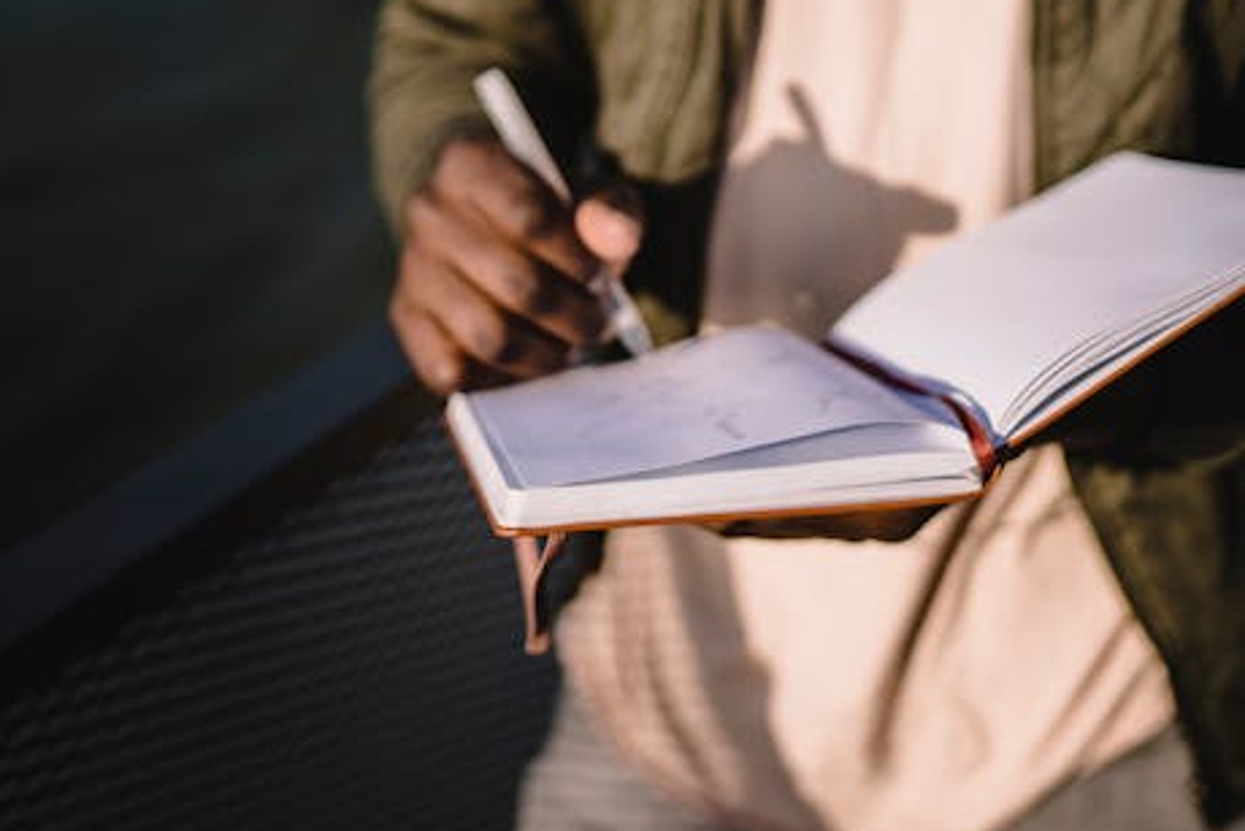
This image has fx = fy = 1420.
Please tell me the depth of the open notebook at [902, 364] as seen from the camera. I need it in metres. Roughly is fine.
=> 0.39 metres
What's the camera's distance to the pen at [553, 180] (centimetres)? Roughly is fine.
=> 45 centimetres
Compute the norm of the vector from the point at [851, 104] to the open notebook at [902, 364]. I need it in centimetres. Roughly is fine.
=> 12 centimetres
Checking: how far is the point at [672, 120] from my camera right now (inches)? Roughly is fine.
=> 19 inches
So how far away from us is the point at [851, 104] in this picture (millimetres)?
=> 474 millimetres
